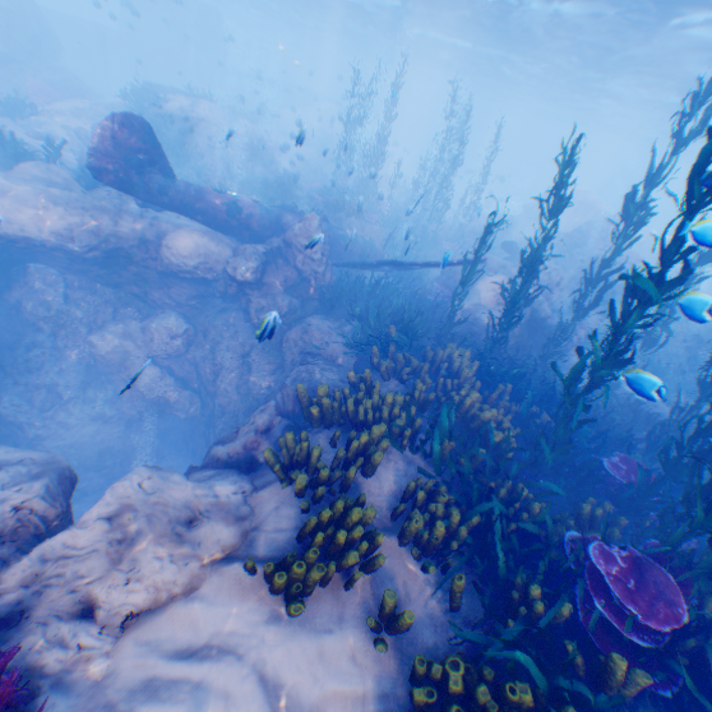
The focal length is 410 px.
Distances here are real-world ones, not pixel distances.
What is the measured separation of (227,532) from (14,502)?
8.05 ft

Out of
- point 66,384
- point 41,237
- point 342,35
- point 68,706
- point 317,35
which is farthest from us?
point 317,35

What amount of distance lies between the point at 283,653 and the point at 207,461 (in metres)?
3.46

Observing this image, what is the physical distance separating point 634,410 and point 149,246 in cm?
1422

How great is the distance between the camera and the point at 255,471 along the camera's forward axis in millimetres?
7071

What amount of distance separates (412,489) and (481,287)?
952 cm

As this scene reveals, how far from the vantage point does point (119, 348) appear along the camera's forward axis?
12.8m

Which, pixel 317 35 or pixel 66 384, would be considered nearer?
pixel 66 384

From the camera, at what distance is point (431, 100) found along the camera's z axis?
7801 centimetres

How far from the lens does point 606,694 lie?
12.4ft

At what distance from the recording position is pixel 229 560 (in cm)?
472

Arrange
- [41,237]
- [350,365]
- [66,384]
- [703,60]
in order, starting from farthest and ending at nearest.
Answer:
[703,60] → [66,384] → [41,237] → [350,365]

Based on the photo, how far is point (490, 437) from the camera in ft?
23.4

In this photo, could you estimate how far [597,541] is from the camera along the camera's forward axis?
4.95 meters

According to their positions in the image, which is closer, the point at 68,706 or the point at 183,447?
the point at 68,706

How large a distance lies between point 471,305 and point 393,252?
9.36 metres

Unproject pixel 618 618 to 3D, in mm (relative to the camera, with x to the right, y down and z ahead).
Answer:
(2867, 2863, 4365)

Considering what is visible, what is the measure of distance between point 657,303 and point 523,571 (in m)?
4.00

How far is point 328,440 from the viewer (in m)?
6.36

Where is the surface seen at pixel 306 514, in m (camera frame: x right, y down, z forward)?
(-0.63, 2.06, 5.31)

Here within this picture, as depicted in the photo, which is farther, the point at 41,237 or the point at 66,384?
the point at 66,384

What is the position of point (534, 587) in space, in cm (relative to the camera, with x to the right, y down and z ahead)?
(206, 267, 464)

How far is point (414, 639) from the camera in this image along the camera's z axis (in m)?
4.56
